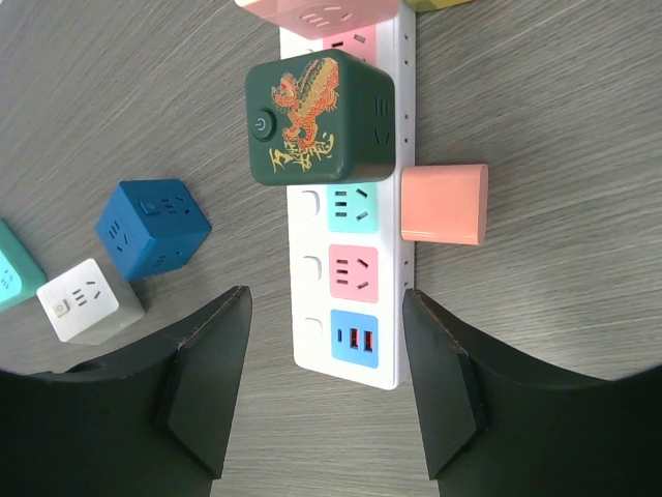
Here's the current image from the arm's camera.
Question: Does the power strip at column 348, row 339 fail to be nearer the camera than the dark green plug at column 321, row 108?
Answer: yes

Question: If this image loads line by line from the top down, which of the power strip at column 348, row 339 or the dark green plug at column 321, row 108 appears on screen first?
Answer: the dark green plug

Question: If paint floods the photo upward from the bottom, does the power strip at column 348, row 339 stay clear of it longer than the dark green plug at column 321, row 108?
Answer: no

